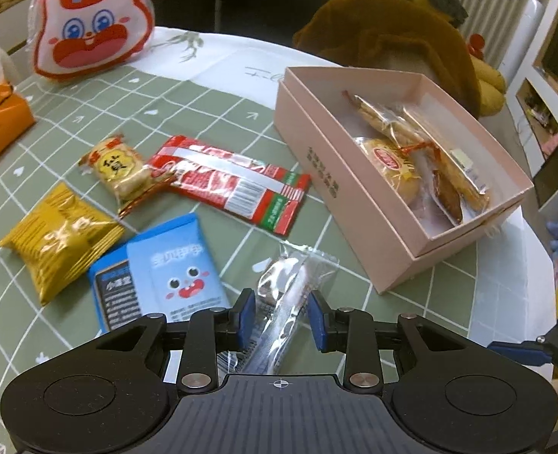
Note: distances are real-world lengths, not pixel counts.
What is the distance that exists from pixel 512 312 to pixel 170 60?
53.4 cm

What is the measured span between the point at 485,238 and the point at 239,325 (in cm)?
26.4

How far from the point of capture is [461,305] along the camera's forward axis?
0.193 metres

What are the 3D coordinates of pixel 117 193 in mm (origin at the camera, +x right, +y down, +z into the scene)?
(-118, -25, 184)

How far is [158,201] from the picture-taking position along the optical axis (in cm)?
21.4

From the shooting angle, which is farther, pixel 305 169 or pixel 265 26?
pixel 265 26

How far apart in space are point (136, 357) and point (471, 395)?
0.281 feet

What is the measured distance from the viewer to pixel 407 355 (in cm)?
7.6

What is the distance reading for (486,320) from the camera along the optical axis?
0.187 meters

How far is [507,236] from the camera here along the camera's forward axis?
24.5 centimetres

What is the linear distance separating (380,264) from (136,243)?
6.57 inches

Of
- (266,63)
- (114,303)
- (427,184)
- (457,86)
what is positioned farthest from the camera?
(457,86)

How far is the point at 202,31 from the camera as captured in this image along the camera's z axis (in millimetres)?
1857

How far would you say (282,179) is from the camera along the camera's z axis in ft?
0.765

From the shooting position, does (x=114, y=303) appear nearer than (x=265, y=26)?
Yes

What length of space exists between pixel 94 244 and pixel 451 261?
0.283 meters

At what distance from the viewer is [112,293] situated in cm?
15.4

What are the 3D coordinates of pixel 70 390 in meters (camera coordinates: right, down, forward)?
(-0.050, 0.039, 0.046)

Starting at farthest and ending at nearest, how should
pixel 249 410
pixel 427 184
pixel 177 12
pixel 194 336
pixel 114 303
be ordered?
1. pixel 177 12
2. pixel 427 184
3. pixel 114 303
4. pixel 194 336
5. pixel 249 410

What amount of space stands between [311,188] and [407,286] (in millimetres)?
112

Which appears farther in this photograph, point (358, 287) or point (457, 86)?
point (457, 86)

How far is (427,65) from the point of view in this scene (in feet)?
1.672

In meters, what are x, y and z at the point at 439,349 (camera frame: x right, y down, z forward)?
(0.051, 0.039, 0.075)
